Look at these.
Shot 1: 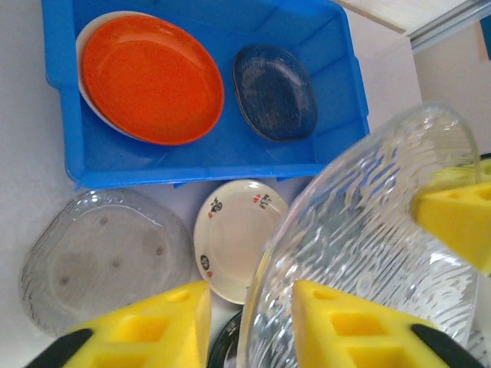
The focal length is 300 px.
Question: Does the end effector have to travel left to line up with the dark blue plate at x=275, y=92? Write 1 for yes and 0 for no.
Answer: 0

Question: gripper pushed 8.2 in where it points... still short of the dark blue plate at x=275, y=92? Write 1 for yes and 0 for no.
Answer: 1

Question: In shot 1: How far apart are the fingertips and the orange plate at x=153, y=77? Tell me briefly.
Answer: Measured at the fingertips, my distance to the orange plate at x=153, y=77 is 12.0 in.

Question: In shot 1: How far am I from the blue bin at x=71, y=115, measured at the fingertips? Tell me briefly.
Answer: The blue bin at x=71, y=115 sits 7.6 in from the gripper's fingertips.

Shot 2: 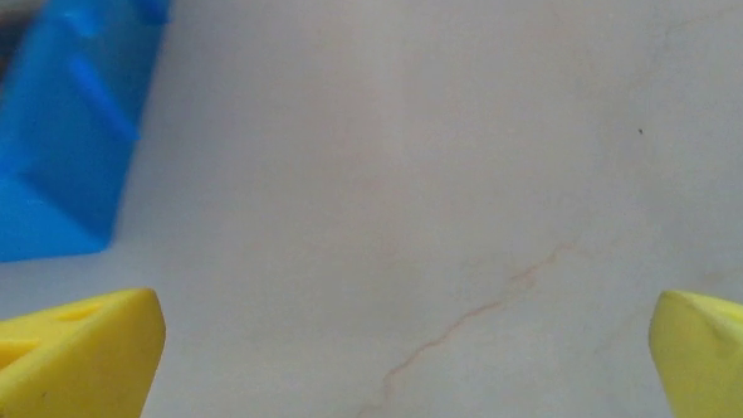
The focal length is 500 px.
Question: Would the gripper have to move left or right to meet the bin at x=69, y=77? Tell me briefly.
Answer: Aligning the TCP with the bin at x=69, y=77 requires a shift to the left.

